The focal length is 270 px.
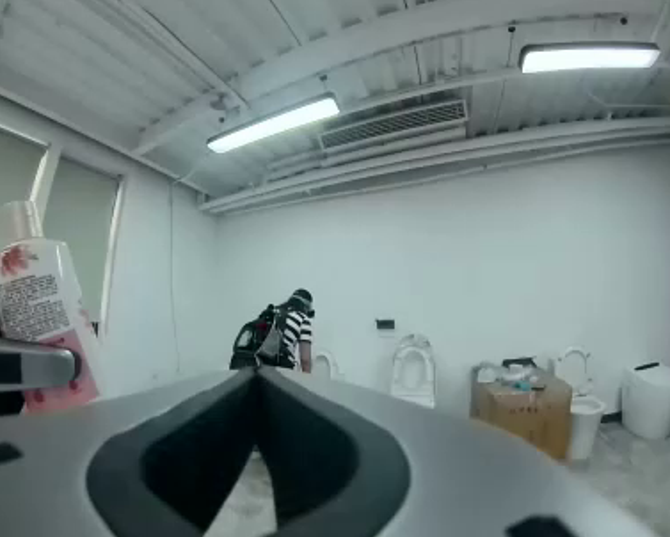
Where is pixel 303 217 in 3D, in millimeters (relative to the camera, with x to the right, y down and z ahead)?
(-387, -634, 3327)

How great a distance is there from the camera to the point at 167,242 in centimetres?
286.2

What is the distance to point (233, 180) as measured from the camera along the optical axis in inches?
132.57

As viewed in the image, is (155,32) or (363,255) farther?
(363,255)

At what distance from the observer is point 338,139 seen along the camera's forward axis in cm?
237.9

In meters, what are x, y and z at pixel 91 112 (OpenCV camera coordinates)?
(-2.278, -1.521, 1.620)

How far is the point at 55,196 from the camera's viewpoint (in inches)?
62.53

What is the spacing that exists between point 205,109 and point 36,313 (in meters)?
2.299

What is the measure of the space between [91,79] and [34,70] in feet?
1.806

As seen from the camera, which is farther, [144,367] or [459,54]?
[144,367]

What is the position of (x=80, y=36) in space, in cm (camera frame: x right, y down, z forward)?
(-165.9, -164.9, 89.5)

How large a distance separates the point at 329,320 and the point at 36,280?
117.94 inches

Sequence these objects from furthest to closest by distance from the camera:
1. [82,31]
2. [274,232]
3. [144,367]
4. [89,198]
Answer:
[274,232]
[144,367]
[89,198]
[82,31]

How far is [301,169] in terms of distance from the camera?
9.579 feet

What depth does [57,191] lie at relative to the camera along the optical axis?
1.601m

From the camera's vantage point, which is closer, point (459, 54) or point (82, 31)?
point (82, 31)

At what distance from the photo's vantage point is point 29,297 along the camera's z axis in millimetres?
109

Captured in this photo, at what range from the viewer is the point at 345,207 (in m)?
3.164

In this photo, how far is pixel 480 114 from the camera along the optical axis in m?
2.400

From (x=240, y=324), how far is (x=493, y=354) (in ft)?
9.462

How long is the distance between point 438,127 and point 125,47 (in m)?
2.631

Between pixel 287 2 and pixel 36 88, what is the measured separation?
230.8cm

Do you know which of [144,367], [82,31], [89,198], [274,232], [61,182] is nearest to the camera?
[82,31]
